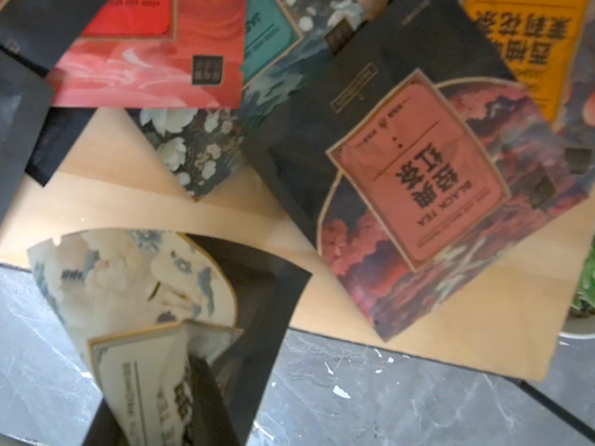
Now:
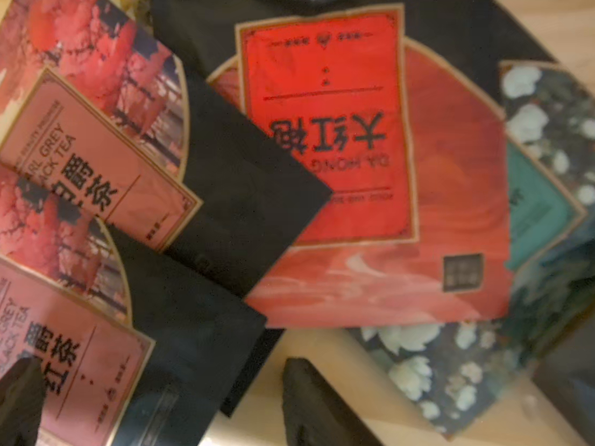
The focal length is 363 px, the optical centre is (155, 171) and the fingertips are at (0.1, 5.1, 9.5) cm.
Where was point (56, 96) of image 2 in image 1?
out of view
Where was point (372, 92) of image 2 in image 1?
out of view
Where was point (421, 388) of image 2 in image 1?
[179, 161]
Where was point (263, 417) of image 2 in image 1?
[69, 188]
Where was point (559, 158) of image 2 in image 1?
out of view
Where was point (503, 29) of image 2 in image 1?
out of view
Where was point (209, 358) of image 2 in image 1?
[18, 129]
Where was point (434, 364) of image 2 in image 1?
[188, 143]
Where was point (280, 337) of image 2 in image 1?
[84, 125]
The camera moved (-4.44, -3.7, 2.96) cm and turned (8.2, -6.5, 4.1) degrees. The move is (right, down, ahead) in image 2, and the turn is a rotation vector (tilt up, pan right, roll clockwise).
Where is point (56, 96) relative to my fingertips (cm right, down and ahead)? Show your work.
Same point in image 1: out of view, so can't triangulate
Estimated depth ~ 9.2 cm
Right of the camera = (x - centre x) * depth / focal length = (56 - 155) * 9.2 / 363 = -2.5 cm
Down from the camera = (y - centre y) * depth / focal length = (96 - 171) * 9.2 / 363 = -1.9 cm
Offset = (right, down, depth) - fingertips = (-2.5, -1.9, 9.2) - (0.1, 5.1, 9.5) = (-2.6, -7.0, -0.3) cm
Between the fingers? no
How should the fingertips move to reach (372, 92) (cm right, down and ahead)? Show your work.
Same point in image 1: out of view, so can't triangulate
Estimated depth ~ 8.6 cm
Right of the camera ~ 5.1 cm
Down from the camera ~ -1.7 cm
Offset = (right, down, depth) - fingertips = (5.1, -1.7, 8.6) - (0.1, 5.1, 9.5) = (5.0, -6.8, -0.9) cm
Between the fingers? no
